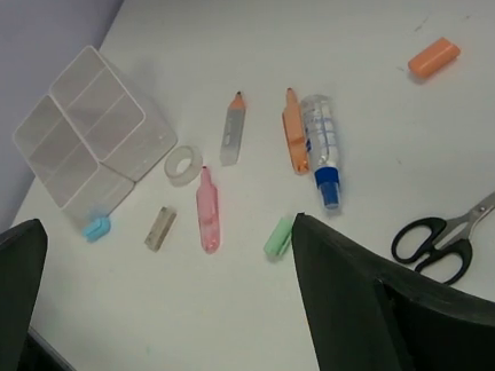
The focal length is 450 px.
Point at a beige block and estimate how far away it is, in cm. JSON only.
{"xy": [159, 228], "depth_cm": 59.3}
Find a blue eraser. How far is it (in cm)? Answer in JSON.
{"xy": [96, 227], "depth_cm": 66.0}
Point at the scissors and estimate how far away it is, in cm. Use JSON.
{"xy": [452, 229], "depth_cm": 36.8}
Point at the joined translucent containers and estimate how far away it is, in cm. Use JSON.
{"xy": [91, 123], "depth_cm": 67.9}
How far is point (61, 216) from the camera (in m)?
0.764
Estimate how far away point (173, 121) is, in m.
0.674
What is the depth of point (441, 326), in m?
0.063
